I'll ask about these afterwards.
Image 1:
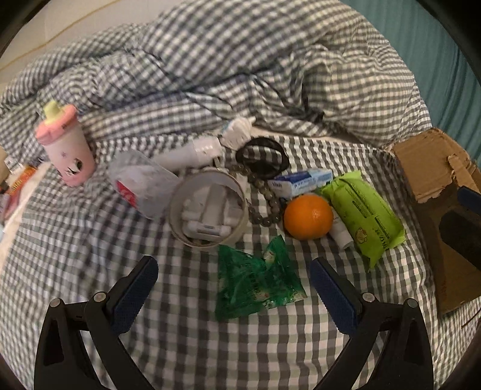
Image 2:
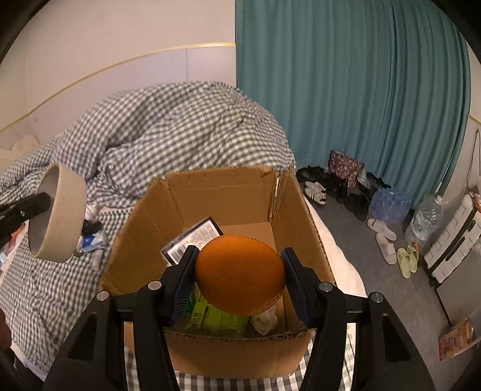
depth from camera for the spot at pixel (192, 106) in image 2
46.3 cm

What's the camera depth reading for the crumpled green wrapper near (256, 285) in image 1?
14.8 cm

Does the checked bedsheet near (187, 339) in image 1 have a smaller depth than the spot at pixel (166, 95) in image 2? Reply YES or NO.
YES

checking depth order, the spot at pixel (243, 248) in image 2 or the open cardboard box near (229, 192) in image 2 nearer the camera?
the spot at pixel (243, 248) in image 2

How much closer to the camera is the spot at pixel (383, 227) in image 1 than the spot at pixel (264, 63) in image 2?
88.3 cm

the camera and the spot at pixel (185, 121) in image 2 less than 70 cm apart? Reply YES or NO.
YES

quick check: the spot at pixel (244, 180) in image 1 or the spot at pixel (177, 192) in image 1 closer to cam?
the spot at pixel (177, 192) in image 1

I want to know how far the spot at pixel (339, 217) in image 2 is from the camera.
129.4 cm

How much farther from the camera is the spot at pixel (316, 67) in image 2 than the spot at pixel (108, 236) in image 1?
91.5 cm

